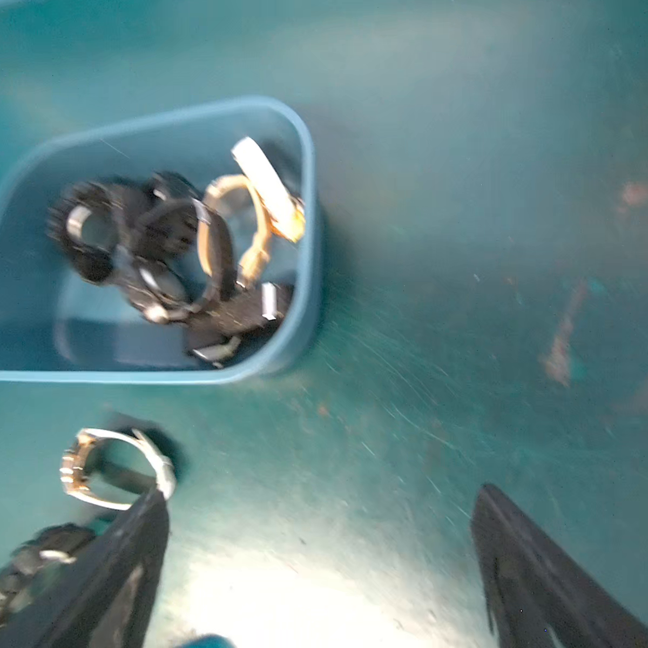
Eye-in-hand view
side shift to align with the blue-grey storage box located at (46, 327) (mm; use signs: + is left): 210
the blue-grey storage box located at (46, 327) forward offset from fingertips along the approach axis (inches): 7.4
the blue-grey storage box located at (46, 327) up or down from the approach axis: down
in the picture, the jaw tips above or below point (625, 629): above
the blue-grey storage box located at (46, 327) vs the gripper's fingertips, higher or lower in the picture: higher
